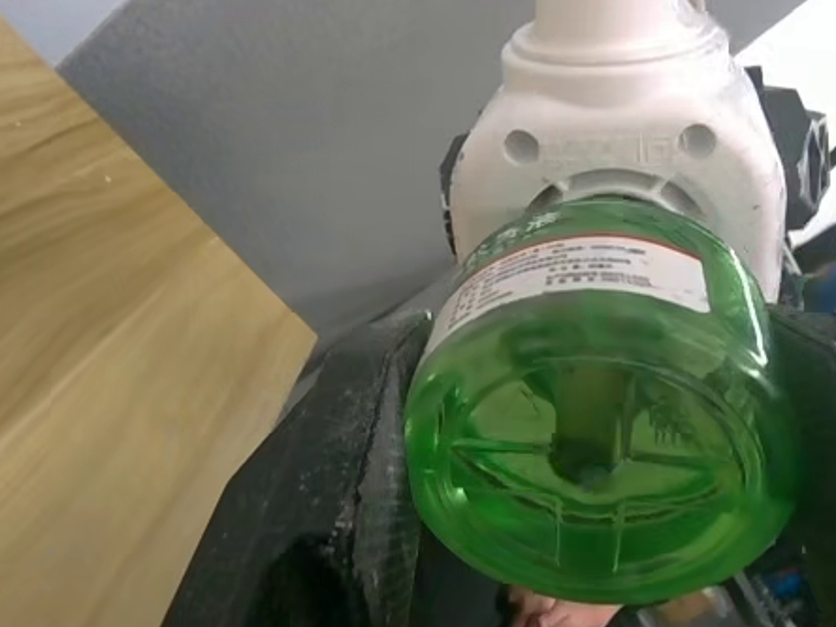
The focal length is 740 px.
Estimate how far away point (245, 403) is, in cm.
44.1
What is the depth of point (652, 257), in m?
0.082
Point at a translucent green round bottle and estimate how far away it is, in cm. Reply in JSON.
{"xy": [601, 452], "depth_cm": 8.0}
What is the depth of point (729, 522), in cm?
8.1
